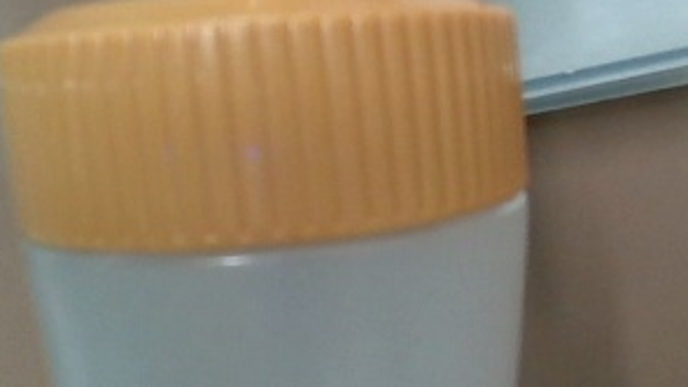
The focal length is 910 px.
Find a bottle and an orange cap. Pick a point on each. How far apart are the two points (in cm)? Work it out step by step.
Bottle: pixel (269, 159), depth ≈ 7.5 cm
Orange cap: pixel (274, 103), depth ≈ 7.4 cm
Difference in the image plane ≈ 0.5 cm
Depth difference = 7.5 - 7.4 = 0.1 cm
Total distance = sqrt(difference in the image plane^2 + depth difference^2) = sqrt(0.5^2 + 0.1^2) = 0.5 cm
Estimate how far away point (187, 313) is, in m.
0.079
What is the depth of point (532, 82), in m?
0.225
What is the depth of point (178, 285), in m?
0.078
